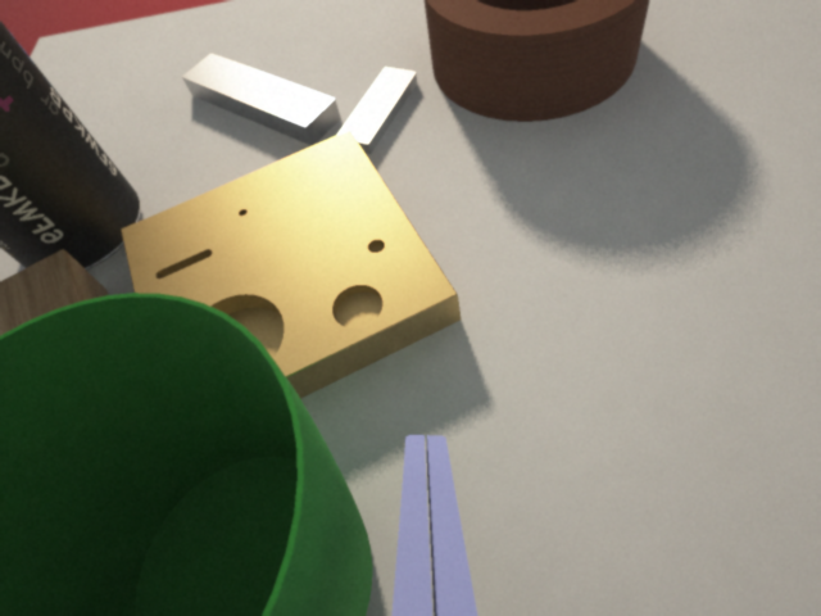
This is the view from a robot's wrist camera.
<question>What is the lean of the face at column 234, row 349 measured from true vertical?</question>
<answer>3 deg</answer>
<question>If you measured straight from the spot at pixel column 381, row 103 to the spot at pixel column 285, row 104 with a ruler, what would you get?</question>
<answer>2 in</answer>
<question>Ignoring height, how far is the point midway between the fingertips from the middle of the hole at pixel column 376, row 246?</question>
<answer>4 in</answer>
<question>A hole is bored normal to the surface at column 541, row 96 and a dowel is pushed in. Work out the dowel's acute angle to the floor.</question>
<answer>0 deg</answer>
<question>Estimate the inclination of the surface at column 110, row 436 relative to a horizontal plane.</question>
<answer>85 deg</answer>
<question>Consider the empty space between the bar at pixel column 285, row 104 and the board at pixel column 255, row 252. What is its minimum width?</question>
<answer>1 in</answer>
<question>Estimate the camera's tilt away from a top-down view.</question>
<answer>33 deg</answer>
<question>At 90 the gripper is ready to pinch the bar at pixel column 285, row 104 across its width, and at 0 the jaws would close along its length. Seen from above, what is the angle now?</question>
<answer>35 deg</answer>
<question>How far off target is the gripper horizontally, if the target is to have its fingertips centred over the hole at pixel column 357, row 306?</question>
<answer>3 in</answer>
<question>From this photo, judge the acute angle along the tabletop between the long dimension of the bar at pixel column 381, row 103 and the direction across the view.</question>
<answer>65 deg</answer>
